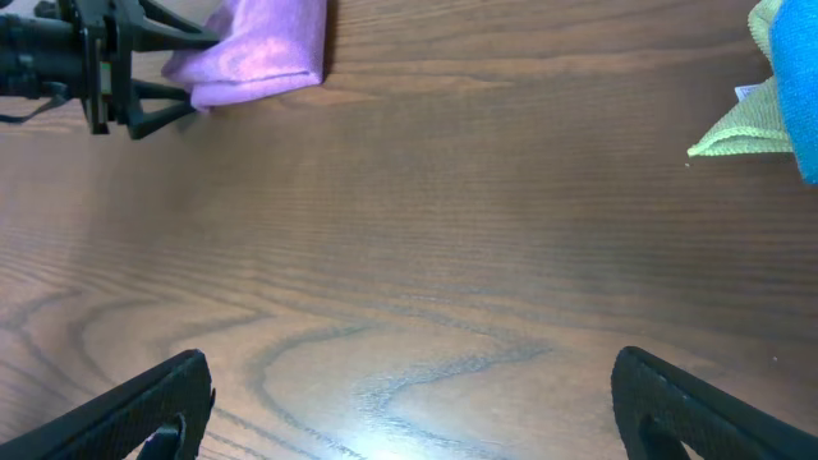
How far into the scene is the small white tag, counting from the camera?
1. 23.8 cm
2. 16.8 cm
1
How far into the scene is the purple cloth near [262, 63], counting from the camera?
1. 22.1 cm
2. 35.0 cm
2
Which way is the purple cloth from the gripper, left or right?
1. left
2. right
1
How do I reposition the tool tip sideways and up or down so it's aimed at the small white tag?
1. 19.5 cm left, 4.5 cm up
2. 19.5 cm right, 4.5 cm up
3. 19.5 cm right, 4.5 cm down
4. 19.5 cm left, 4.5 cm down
2
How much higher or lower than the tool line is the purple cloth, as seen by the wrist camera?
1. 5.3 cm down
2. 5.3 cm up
2
